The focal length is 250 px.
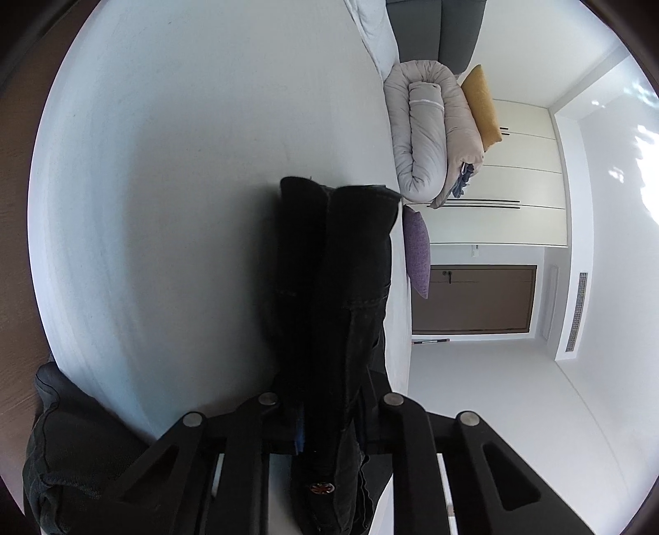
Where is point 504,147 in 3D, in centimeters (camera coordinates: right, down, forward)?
(176.9, -139.2, 182.1)

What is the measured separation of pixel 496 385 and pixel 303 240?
249.5 centimetres

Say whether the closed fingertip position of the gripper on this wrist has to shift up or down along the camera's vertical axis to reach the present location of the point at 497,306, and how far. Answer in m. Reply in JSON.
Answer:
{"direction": "down", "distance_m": 0.227}

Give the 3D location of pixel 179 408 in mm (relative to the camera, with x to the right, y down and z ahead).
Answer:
(-56, 46, 73)

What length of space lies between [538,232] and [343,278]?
277.8cm

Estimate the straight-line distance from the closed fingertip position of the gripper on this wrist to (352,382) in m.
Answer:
0.045

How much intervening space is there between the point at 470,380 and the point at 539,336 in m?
1.426

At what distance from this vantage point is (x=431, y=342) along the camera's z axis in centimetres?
282.3

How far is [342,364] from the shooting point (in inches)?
3.32

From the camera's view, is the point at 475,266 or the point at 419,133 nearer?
the point at 419,133

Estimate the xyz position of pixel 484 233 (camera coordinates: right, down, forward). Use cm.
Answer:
(148.8, -49.7, 207.2)

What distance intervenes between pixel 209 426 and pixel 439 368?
8.645 ft

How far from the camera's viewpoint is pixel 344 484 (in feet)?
0.300

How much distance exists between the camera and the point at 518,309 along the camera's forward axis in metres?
2.415

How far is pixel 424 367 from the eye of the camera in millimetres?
2358

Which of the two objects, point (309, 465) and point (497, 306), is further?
point (497, 306)

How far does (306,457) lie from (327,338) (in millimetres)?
58

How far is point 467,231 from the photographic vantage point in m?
2.137

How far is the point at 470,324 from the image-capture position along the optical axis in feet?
8.671

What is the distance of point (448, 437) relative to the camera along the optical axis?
0.213 feet

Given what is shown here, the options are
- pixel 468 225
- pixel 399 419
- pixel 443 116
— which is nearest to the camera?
pixel 399 419

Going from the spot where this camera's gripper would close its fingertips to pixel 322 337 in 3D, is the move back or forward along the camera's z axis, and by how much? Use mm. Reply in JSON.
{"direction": "back", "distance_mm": 45}

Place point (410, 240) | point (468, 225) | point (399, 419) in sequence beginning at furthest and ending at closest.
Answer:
point (468, 225) > point (410, 240) > point (399, 419)

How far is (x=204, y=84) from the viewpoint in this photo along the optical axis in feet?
0.240

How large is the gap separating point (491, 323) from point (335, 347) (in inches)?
124.40

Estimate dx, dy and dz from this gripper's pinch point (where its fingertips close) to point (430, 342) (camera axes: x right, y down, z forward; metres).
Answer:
(1.211, 0.662, 2.695)
